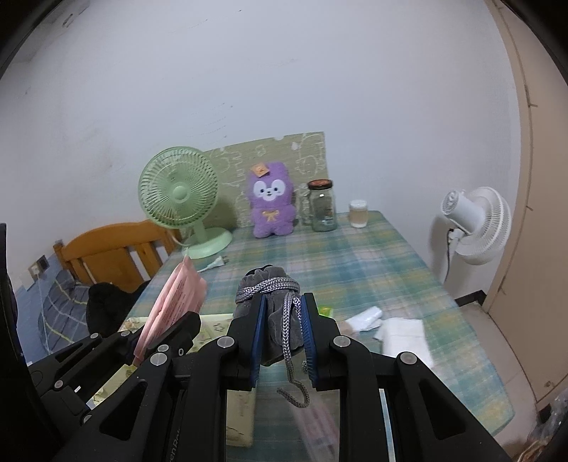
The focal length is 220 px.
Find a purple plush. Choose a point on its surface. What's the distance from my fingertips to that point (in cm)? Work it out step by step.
Where the fingertips would meet: at (284, 305), depth ≈ 12.9 cm
Purple plush: at (269, 191), depth ≈ 61.4 cm
Ahead = object depth − fingertip depth = 61.4 − 12.9 = 48.5 cm
Right of the fingertips ≈ -3.8 cm
Down from the fingertips ≈ -18.8 cm
Total distance = √(ahead² + right² + down²) = √(48.5² + (-3.8)² + (-18.8)²) = 52.2 cm
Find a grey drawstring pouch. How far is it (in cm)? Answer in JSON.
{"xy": [273, 353], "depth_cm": 11.0}
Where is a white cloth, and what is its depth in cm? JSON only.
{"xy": [401, 334], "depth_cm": 26.3}
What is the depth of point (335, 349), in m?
0.07
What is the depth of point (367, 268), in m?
0.45
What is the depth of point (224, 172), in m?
0.66
